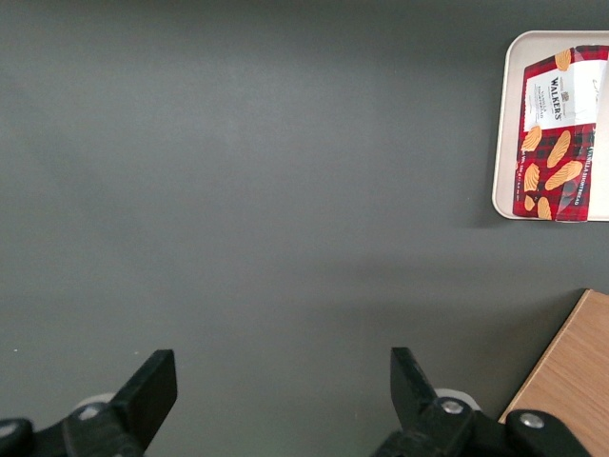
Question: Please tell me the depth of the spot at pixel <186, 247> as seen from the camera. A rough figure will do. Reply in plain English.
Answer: The depth is 0.59 m.

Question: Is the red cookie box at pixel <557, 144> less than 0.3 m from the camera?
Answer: no

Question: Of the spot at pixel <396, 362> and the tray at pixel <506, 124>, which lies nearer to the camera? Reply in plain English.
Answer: Closer: the spot at pixel <396, 362>

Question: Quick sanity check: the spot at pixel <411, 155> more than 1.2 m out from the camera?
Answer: no

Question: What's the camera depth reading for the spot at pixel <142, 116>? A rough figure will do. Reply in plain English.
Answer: The spot at pixel <142, 116> sits about 0.56 m away.

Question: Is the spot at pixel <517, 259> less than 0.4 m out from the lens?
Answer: no

